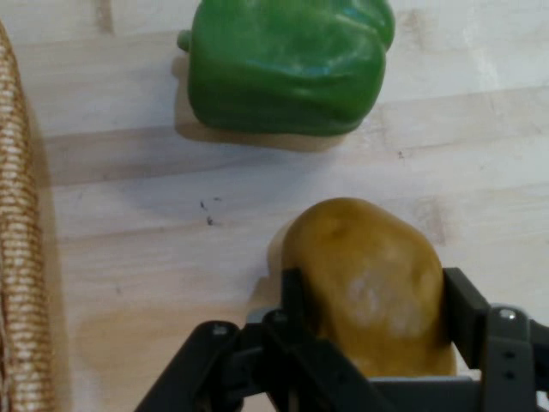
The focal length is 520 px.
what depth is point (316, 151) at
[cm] Roughly 25.2 centimeters.
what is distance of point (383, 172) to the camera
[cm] Somewhere near 25.2 centimeters.
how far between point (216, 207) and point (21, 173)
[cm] Roughly 9.5 centimeters.
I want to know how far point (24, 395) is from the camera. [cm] Roughly 14.9 centimeters from the viewpoint.
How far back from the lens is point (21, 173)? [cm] Roughly 16.6 centimeters from the viewpoint.
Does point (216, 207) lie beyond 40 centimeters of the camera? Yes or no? no
